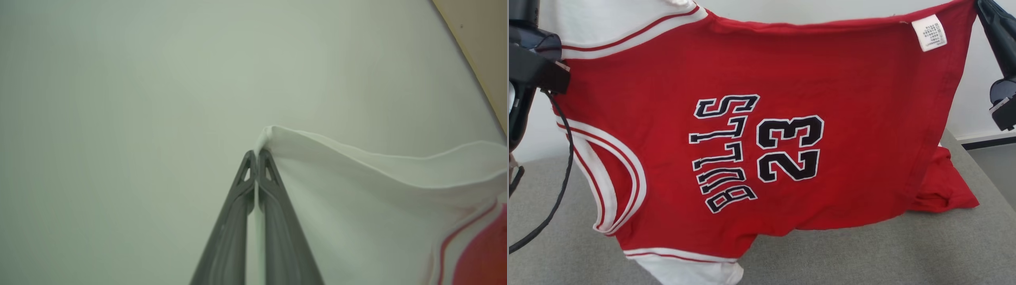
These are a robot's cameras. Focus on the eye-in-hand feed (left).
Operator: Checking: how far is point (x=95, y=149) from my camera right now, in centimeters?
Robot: 39.2 centimeters, roughly.
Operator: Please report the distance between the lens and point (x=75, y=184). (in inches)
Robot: Depth: 15.0 inches.
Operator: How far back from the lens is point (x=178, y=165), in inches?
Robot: Approximately 16.9 inches.
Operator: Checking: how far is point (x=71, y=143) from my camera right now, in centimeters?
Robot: It's 38.6 centimeters away.
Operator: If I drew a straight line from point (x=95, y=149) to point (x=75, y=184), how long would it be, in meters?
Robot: 0.083 meters
